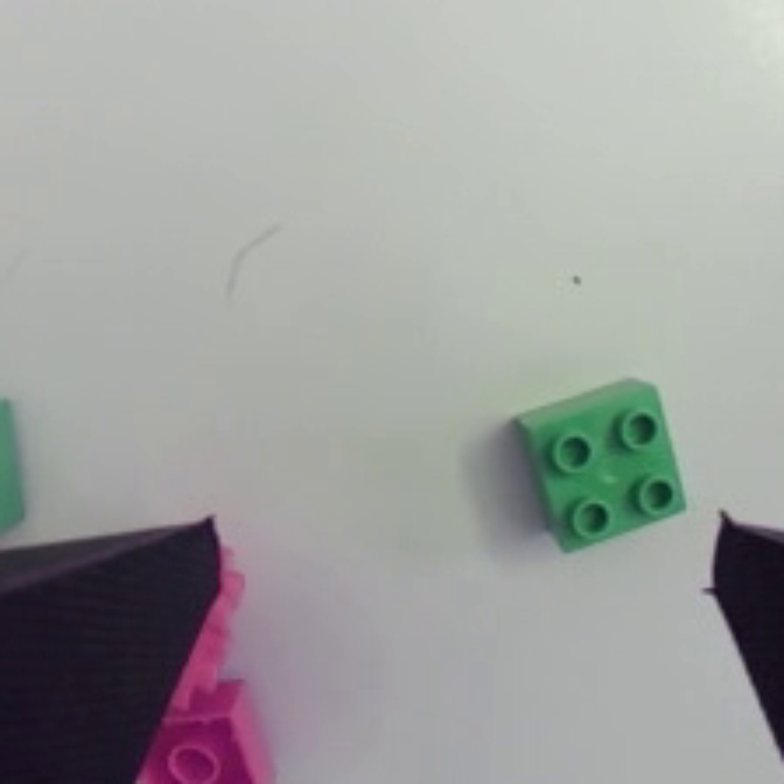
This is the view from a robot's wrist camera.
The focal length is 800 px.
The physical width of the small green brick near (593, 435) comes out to 3.2cm.
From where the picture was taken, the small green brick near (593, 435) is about 17.7cm away.
